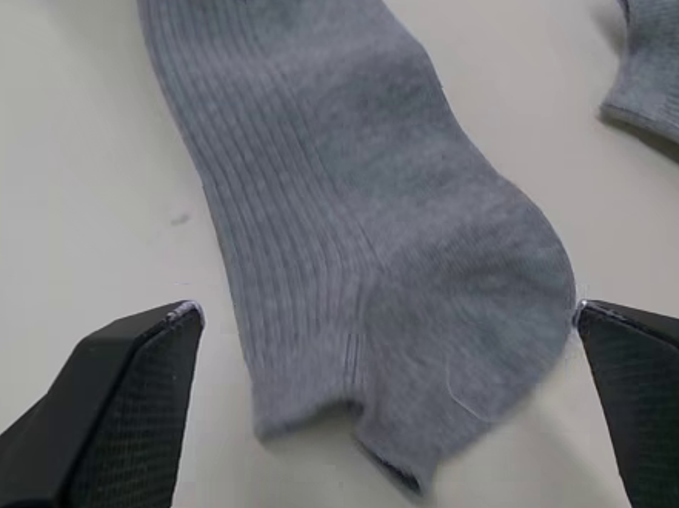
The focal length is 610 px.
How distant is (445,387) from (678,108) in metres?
0.133

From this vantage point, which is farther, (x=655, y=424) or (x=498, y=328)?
(x=498, y=328)

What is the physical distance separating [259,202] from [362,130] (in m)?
0.042

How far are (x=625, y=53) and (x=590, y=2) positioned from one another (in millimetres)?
28

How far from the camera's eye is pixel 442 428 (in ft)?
0.484

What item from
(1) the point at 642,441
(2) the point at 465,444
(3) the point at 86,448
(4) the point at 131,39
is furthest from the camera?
(4) the point at 131,39

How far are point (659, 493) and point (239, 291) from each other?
0.105 m

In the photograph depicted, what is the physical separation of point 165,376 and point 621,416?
6.8 cm

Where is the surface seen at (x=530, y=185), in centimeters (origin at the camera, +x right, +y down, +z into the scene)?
(5.9, -2.1, 18.4)

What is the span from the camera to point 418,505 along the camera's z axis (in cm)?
14.0

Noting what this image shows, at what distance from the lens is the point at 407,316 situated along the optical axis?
0.521 feet

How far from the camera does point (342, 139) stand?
0.181 m

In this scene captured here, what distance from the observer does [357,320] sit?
0.514 feet

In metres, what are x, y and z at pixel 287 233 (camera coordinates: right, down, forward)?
(-0.014, -0.006, 0.164)

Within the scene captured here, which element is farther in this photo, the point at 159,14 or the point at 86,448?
the point at 159,14

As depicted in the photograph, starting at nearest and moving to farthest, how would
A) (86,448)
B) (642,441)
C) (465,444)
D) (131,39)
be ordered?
(86,448) < (642,441) < (465,444) < (131,39)

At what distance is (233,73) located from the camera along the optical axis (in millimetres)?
187

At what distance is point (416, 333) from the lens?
0.157 m

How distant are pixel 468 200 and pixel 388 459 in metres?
0.076

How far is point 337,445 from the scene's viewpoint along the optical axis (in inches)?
5.64

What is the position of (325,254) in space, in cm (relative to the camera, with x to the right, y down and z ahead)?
(-0.4, 0.0, 16.4)

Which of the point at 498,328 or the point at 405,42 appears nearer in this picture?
the point at 498,328

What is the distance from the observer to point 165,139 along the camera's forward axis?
0.175m
